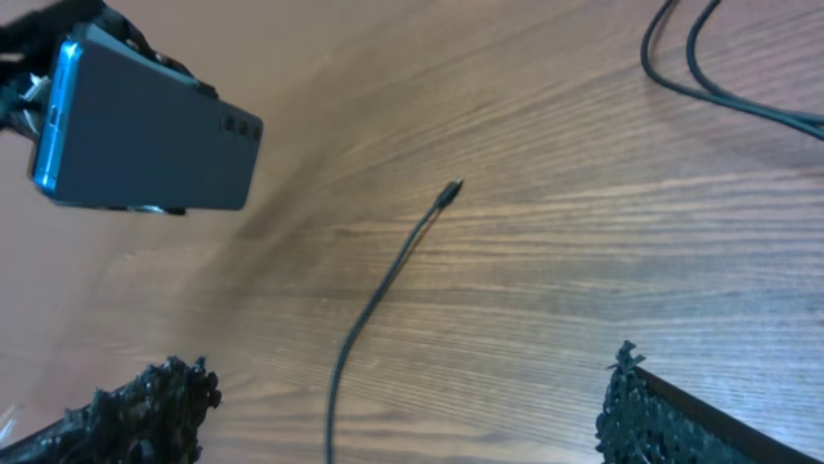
true width of the phone located at 147,147: 8 cm.
the phone located at 147,147 camera depth: 23 cm.
